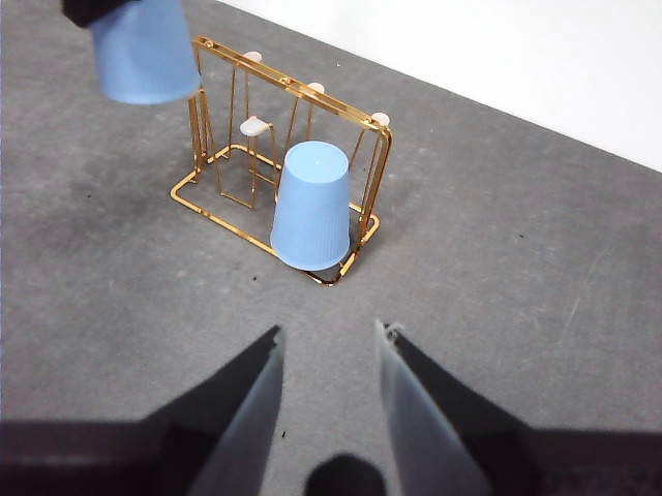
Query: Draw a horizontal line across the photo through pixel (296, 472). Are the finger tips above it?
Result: Yes.
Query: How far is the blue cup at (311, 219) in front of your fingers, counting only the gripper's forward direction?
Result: 0.277 metres.
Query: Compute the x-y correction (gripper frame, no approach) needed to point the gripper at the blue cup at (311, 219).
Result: Left: 0.024 metres and down: 0.054 metres.
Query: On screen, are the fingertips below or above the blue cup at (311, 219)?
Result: Below.
